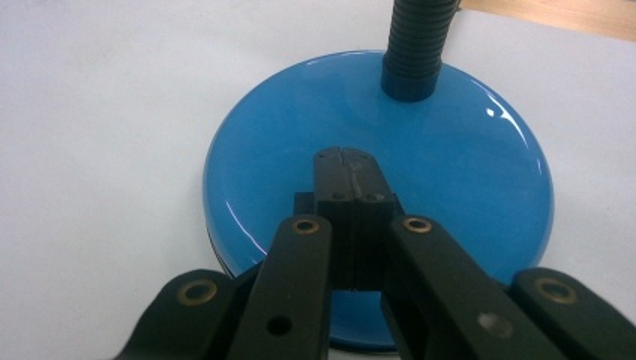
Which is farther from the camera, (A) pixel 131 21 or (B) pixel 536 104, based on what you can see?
(A) pixel 131 21

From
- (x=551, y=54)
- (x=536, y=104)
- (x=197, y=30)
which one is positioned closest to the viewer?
(x=536, y=104)

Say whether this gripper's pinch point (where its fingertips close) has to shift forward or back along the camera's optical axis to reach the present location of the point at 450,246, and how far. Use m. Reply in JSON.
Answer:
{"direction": "back", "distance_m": 0.047}

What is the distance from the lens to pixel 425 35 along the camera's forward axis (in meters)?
0.123

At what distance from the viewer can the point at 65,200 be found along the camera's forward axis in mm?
150

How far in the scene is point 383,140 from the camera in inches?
5.10

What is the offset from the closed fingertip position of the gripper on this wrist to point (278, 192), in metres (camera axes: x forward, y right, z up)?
(0.006, -0.023, 0.002)

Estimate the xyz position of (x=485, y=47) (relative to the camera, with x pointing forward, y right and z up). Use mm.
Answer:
(197, 102, 80)

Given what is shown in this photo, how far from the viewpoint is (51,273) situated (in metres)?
0.130

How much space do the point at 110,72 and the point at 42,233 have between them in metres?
0.111

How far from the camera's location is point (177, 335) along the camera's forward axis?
48 mm

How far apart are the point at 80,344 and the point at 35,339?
0.017 metres

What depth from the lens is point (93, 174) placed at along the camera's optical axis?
0.517ft

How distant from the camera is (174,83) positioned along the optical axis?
0.194m

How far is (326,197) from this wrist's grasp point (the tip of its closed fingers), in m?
0.032

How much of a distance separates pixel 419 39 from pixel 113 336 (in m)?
0.157

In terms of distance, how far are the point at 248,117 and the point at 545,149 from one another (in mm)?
140

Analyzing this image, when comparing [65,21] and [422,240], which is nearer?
[422,240]

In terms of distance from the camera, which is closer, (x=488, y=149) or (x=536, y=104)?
(x=488, y=149)

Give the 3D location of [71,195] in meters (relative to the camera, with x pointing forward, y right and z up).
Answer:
(0.151, -0.115, -0.008)

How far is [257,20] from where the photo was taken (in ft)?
0.756

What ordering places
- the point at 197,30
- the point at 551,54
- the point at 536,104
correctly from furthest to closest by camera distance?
the point at 197,30
the point at 551,54
the point at 536,104

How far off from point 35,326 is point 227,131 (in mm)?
100

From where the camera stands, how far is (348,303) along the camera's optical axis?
9.2 cm

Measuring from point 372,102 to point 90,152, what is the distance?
0.471 feet

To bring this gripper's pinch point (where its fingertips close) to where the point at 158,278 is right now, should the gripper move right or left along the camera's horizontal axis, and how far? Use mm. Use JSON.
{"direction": "left", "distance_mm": 71}

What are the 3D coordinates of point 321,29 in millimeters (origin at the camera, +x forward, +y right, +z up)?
(218, 3, 101)
